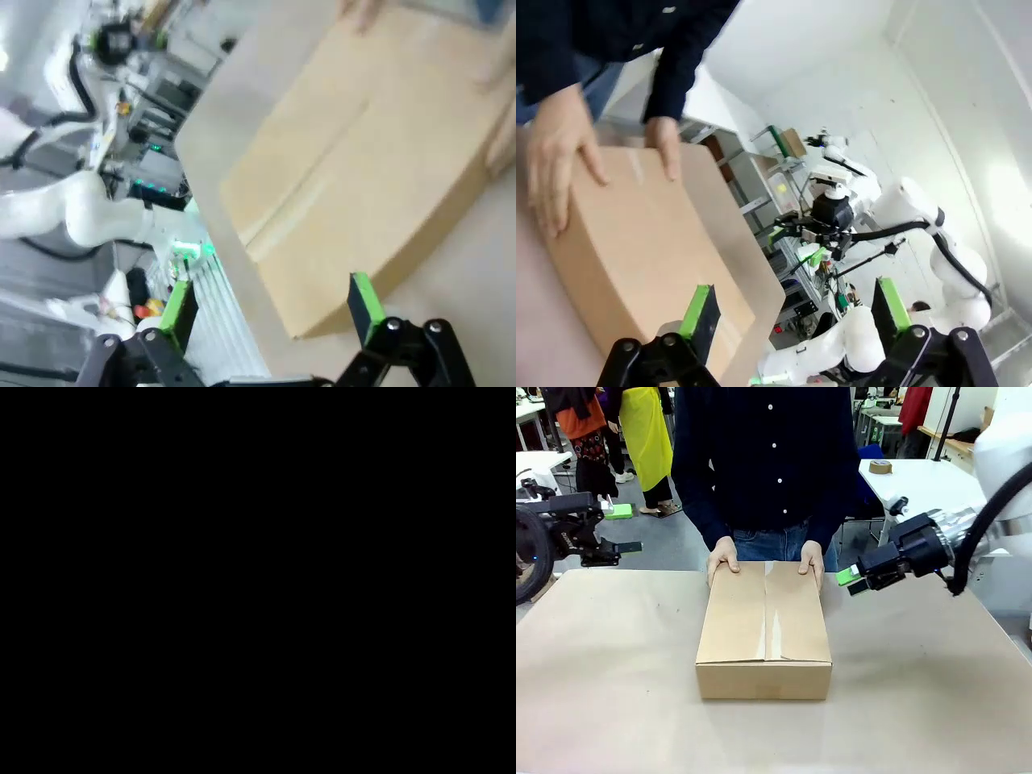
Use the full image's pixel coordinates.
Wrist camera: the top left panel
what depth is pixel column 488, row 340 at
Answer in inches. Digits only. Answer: 8.0
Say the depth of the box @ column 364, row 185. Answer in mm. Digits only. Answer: 258
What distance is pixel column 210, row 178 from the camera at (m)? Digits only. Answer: 0.638
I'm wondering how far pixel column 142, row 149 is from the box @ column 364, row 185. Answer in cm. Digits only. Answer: 205.9
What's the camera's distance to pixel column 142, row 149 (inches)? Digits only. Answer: 80.3
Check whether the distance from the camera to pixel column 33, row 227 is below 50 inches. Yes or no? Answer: yes
